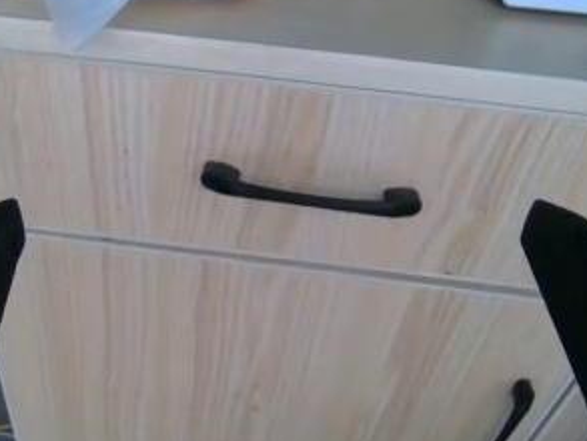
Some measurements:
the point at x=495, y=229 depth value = 44.0 cm
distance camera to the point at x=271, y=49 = 35.9 cm
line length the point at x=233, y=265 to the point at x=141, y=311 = 9.0 cm
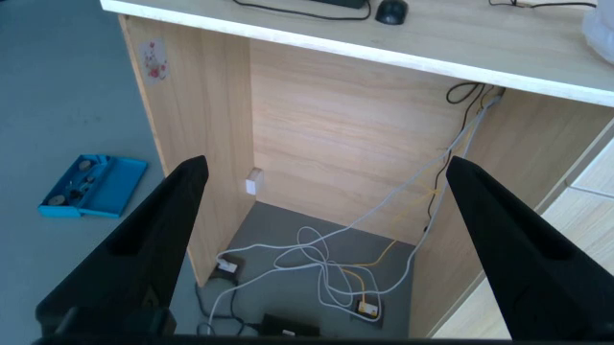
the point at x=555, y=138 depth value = 56.2 cm
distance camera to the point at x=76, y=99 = 178.2 cm
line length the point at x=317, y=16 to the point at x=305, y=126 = 61.1 cm
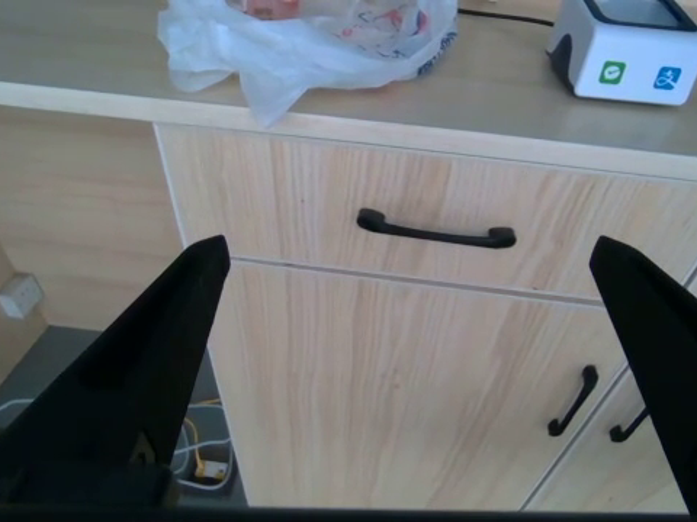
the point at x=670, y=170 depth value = 34.8 cm
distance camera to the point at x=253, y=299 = 50.6 cm
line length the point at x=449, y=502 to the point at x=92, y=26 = 78.1 cm
